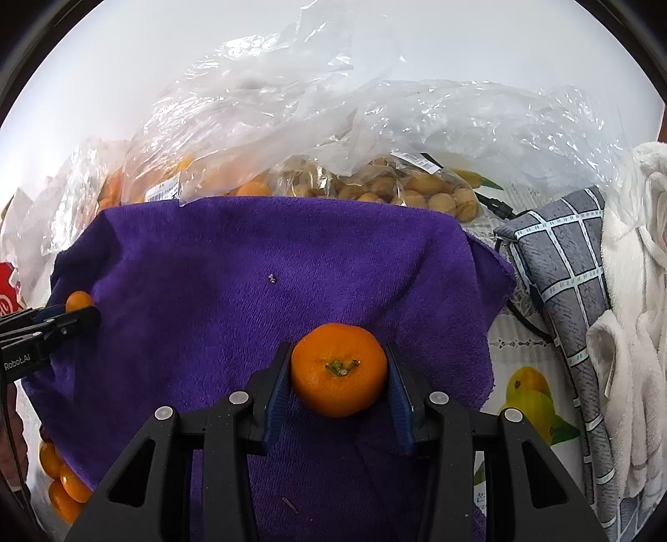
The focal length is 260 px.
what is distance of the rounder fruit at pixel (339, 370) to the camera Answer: 3.7 in
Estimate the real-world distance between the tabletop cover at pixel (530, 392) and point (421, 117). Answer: 6.6 in
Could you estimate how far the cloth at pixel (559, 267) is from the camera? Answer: 4.5 in
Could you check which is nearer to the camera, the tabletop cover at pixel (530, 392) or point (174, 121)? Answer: The tabletop cover at pixel (530, 392)
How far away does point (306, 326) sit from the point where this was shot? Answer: 5.4 in
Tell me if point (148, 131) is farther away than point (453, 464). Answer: Yes
